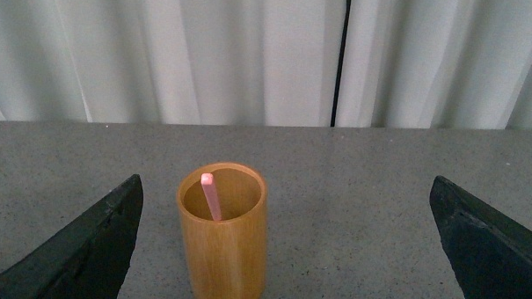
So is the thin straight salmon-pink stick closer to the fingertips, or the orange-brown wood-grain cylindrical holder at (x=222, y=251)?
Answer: thin straight salmon-pink stick
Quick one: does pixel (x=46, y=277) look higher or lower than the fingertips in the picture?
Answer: lower
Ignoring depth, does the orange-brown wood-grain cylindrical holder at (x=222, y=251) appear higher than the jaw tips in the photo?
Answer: no
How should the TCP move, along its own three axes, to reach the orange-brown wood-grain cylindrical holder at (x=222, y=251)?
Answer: 3.3 cm to the left, 18.6 cm down, 12.0 cm forward
